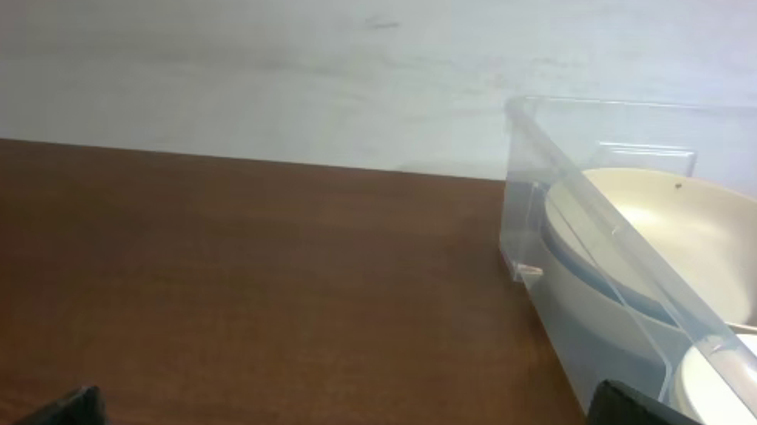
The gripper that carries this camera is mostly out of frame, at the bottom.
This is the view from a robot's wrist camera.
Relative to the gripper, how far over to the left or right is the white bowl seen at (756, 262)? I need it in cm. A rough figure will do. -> right 32
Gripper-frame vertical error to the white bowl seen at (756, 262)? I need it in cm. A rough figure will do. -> down 12
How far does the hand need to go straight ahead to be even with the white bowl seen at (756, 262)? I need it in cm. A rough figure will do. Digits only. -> 27
